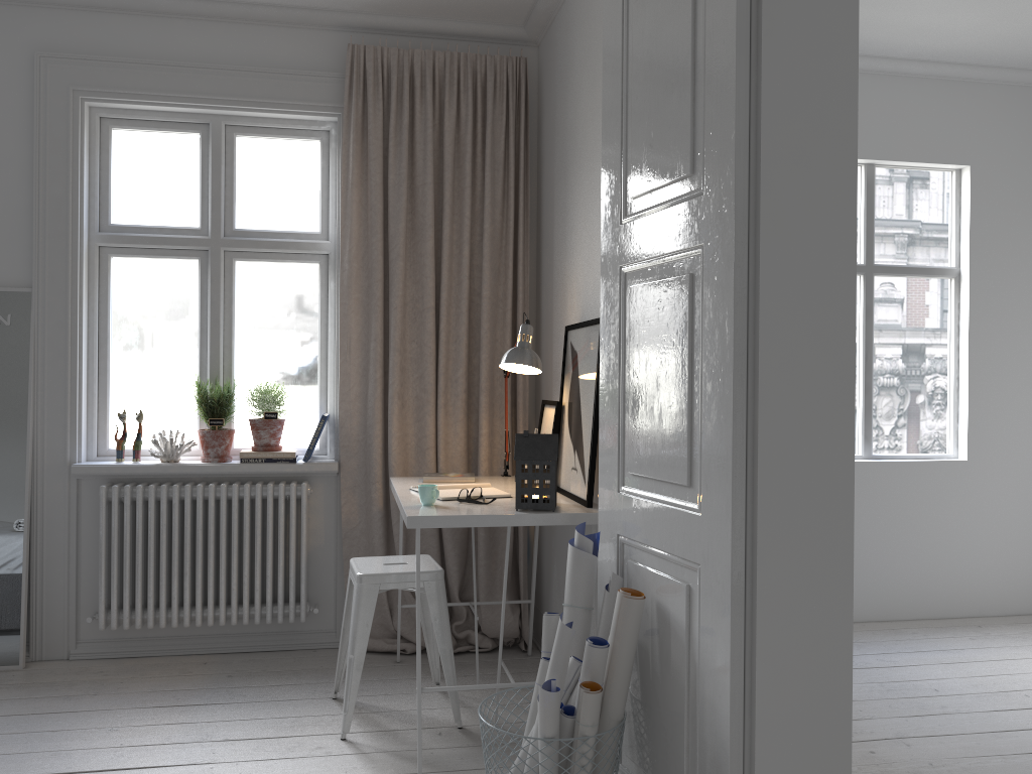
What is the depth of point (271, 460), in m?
3.903
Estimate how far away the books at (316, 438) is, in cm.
394.7
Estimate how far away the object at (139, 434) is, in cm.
380.7
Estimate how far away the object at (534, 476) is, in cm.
283.1
